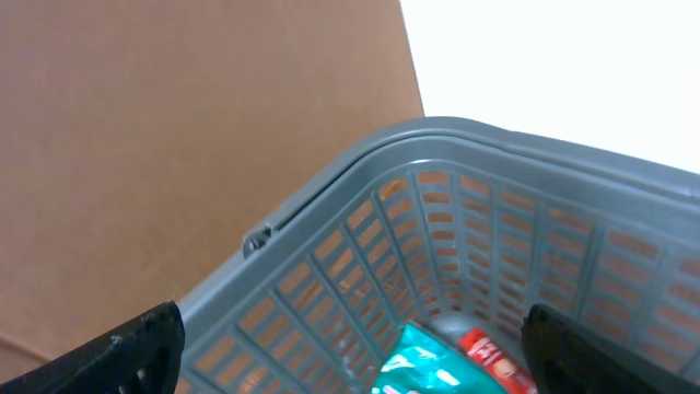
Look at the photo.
Looking at this photo, what's the depth of the surface at <352, 296>?
[A] 52 inches
[B] 7 inches
[C] 13 inches
[D] 26 inches

[C]

Which has the lower depth value, the surface at <395, 339> or the surface at <324, 238>?
[A] the surface at <324, 238>
[B] the surface at <395, 339>

[A]

depth of the surface at <50, 18>
[A] 7 inches
[B] 11 inches

[B]

